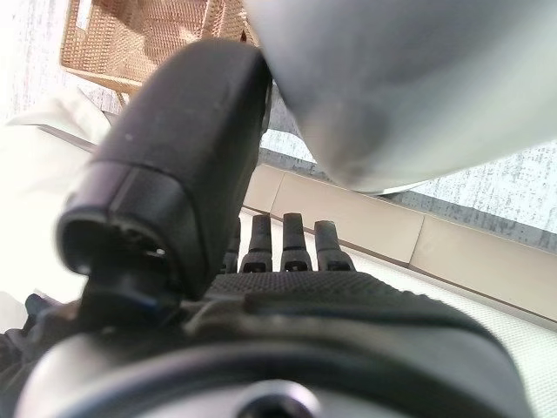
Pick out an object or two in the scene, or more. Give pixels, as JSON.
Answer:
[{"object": "basket", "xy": [149, 35]}]

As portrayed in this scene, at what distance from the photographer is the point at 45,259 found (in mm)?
582
